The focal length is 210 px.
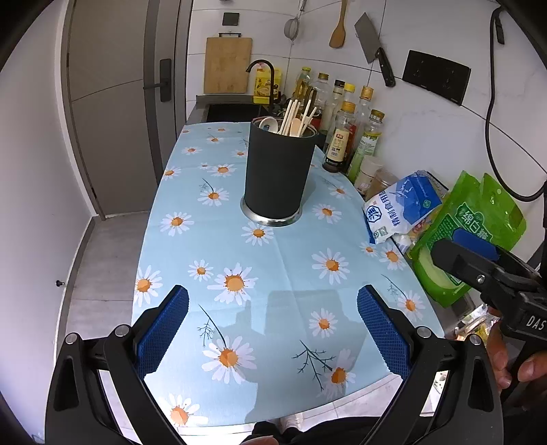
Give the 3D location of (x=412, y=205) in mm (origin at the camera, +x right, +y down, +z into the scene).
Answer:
(262, -45, 340)

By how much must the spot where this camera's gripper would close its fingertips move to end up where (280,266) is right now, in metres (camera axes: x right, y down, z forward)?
(0.009, 0.021, 0.186)

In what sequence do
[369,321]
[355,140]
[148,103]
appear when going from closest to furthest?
[369,321] < [355,140] < [148,103]

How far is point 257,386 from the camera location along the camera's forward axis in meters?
0.189

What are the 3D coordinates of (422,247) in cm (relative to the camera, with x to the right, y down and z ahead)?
(28.3, 3.5, 33.4)

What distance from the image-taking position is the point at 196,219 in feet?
1.180

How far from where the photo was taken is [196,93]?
100.3 centimetres

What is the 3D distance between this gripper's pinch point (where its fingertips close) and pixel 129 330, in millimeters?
90

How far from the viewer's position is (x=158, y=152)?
1.216 m

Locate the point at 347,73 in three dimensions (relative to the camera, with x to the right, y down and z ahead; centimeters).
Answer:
(23.9, -51.1, 52.8)

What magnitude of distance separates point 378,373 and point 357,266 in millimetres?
181

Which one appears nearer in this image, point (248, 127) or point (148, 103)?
point (248, 127)

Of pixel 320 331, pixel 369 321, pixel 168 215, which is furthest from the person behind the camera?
pixel 168 215

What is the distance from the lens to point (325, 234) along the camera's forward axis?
0.377 metres

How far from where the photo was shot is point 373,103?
1.504 ft

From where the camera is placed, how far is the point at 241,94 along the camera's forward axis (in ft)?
3.498

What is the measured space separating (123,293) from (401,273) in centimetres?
143.6

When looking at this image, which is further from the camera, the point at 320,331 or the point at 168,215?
the point at 168,215

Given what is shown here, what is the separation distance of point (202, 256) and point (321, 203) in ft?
0.883

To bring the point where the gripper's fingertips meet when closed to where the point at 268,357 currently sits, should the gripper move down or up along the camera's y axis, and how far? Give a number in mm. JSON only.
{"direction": "down", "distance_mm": 117}

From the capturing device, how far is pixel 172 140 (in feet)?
3.904

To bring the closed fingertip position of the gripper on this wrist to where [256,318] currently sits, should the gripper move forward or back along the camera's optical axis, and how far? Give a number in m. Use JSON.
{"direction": "forward", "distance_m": 0.121}

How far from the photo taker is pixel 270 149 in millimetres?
284

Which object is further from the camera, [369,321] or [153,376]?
[153,376]

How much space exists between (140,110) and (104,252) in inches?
41.60

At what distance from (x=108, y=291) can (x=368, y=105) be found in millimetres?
1637

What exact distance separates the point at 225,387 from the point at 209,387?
1.8 cm
